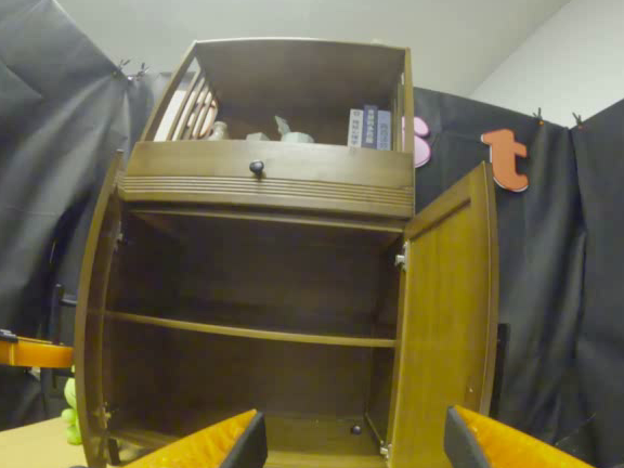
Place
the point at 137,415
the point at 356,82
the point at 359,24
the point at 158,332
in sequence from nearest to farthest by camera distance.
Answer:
the point at 137,415
the point at 158,332
the point at 356,82
the point at 359,24

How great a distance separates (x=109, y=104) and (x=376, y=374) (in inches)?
50.18

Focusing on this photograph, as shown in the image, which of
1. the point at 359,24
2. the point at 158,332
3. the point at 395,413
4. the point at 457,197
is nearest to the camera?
the point at 457,197

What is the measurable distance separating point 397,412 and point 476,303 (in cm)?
29.5

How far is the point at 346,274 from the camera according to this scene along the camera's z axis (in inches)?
35.23

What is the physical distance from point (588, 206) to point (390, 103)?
0.82 metres

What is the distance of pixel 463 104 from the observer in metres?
1.16

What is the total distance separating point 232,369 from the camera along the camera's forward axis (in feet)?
2.68

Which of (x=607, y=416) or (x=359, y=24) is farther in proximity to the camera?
(x=359, y=24)

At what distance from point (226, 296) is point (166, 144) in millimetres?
458

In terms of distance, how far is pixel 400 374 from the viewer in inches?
18.94

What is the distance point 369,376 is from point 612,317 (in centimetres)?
79.5

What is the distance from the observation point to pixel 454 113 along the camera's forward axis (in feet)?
3.75

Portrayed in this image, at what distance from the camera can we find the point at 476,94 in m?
2.21

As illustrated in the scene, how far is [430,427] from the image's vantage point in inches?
13.49

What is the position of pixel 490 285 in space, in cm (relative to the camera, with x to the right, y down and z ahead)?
(15.8, 5.0, 27.7)

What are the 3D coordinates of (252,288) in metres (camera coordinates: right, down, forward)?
(-0.154, 0.157, 0.877)

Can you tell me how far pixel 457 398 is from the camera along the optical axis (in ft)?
0.95

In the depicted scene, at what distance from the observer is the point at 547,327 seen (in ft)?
2.90

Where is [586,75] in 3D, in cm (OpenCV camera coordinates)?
(120.6, -90.0, 106.6)

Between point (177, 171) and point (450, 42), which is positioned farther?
point (450, 42)

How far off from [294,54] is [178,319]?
2.622ft

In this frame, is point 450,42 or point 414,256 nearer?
point 414,256
